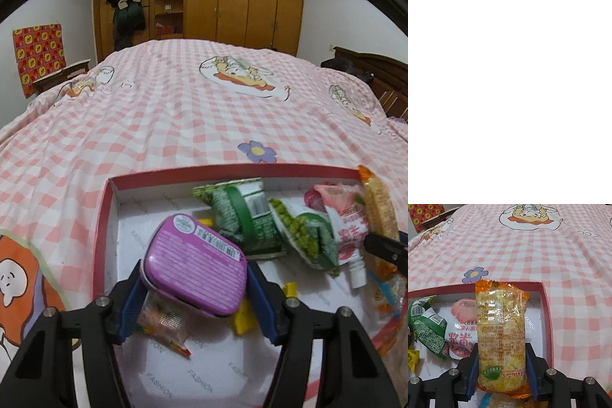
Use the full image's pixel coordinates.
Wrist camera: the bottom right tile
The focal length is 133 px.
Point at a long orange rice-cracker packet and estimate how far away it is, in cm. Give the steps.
Location: (501, 323)
Opposite edges: (477, 337), (524, 337)
Size in pixels = 524 - 477 = 47 px
Physical size: about 3.6 cm
Distance from the camera = focal length * physical size / size in pixels = 133 * 3.6 / 47 = 10.2 cm
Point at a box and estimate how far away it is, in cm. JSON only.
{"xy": [547, 319], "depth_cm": 13.0}
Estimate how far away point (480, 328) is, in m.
0.100
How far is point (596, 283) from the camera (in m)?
0.175
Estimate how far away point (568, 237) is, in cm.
30.9
